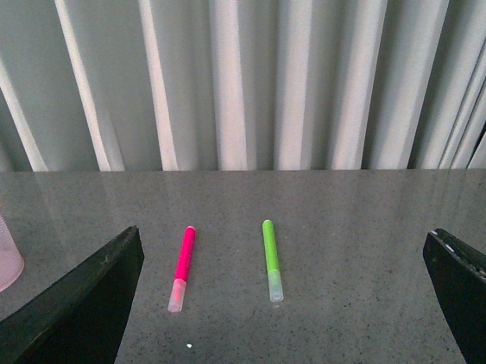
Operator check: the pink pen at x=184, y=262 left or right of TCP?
left
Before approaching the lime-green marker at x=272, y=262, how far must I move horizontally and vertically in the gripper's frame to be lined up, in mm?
right: 21 mm; down: 265 mm
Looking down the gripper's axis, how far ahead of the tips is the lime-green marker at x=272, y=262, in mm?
242 mm
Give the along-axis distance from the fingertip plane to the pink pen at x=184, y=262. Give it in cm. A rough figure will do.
24 cm
